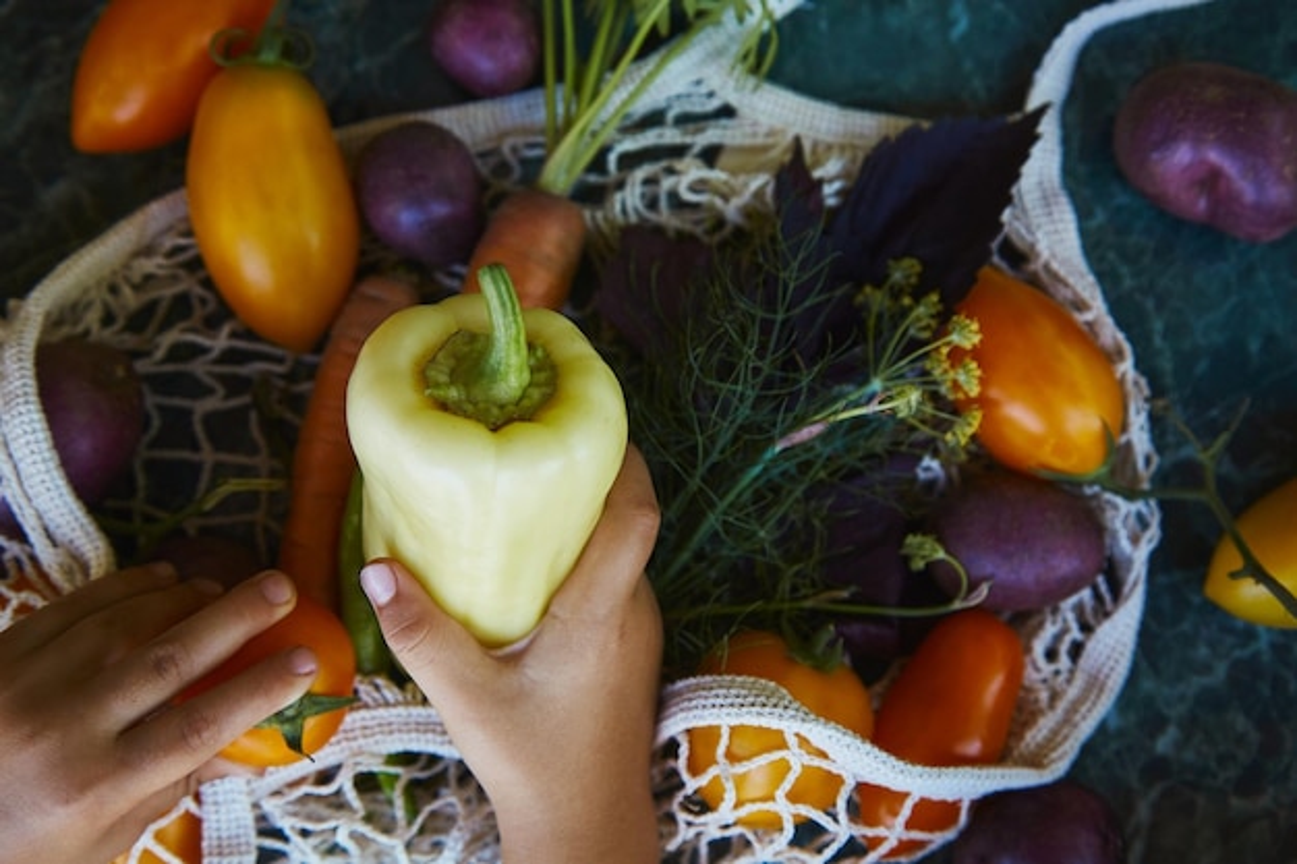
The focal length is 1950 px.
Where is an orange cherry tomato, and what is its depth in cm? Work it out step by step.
Location: (272, 202)
Endpoints: (245, 59), (301, 351)
Apparent size = sqrt((301 - 245)**2 + (351 - 59)**2) = 297 px
Physical size ~ 9.2 cm
Depth = focal length * physical size / apparent size = 1950 * 9.2 / 297 = 60.4 cm
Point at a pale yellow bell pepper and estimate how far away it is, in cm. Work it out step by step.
Location: (483, 452)
Endpoints: (479, 274), (496, 643)
Apparent size = sqrt((496 - 479)**2 + (643 - 274)**2) = 369 px
Physical size ~ 9.2 cm
Depth = focal length * physical size / apparent size = 1950 * 9.2 / 369 = 48.6 cm
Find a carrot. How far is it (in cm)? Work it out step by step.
Location: (330, 442)
Endpoints: (301, 587), (371, 276)
Apparent size = sqrt((371 - 301)**2 + (587 - 276)**2) = 319 px
Physical size ~ 10.0 cm
Depth = focal length * physical size / apparent size = 1950 * 10.0 / 319 = 61.1 cm
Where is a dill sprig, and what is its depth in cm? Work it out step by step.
Location: (786, 429)
Endpoints: (678, 666), (894, 264)
Apparent size = sqrt((894 - 678)**2 + (666 - 264)**2) = 456 px
Physical size ~ 13.9 cm
Depth = focal length * physical size / apparent size = 1950 * 13.9 / 456 = 59.4 cm
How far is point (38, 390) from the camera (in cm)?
58.2
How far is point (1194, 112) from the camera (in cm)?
62.8
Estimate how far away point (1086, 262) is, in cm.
65.6
